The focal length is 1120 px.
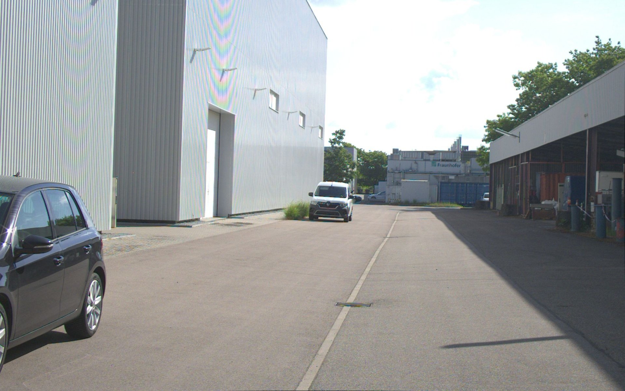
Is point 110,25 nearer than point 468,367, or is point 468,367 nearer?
point 468,367

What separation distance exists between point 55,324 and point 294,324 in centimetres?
309

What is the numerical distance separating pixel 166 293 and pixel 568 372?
7.32 meters

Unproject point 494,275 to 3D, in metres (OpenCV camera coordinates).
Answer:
(3.26, 1.48, 19.79)

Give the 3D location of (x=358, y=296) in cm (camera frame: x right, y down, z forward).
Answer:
(72, 155, 1671)

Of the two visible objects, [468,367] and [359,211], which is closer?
[468,367]

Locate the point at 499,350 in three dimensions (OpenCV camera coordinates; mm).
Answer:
(1822, 1522, 10752)

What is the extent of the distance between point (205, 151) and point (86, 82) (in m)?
14.1

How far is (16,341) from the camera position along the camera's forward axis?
27.2 ft

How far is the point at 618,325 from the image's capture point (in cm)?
1230

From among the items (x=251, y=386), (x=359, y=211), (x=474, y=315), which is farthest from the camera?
(x=359, y=211)

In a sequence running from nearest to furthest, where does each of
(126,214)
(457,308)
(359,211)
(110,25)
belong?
(457,308), (110,25), (126,214), (359,211)

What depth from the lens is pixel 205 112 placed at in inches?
1531

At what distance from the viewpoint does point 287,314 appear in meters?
13.8

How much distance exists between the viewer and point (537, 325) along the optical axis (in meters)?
12.5

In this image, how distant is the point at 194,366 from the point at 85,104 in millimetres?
16328

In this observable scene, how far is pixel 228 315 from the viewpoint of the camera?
43.9 ft

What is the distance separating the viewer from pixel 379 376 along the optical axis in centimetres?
943

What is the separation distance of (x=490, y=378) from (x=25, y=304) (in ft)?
12.4

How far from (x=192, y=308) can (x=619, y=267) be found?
37.1 ft

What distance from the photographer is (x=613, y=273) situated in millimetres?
20179

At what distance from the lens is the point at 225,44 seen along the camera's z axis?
4244cm

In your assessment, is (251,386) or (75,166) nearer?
(251,386)
